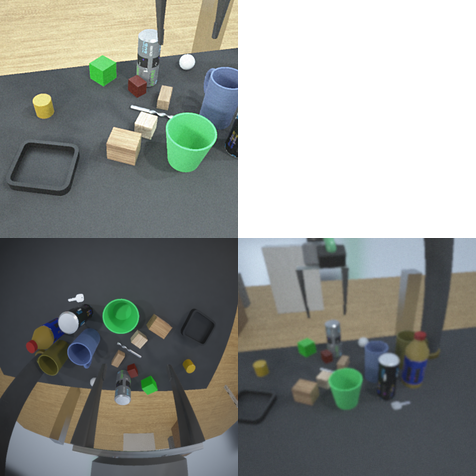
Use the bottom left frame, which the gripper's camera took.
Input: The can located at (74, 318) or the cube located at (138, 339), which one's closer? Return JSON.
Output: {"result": "can"}
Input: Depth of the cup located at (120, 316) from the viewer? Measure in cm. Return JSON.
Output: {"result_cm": 35.8}
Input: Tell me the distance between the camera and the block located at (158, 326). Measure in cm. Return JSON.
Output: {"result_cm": 32.1}
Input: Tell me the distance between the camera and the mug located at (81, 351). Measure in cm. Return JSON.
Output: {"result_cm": 37.6}
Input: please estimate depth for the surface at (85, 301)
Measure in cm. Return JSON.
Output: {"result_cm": 34.3}
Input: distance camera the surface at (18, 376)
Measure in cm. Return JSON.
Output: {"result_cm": 29.9}
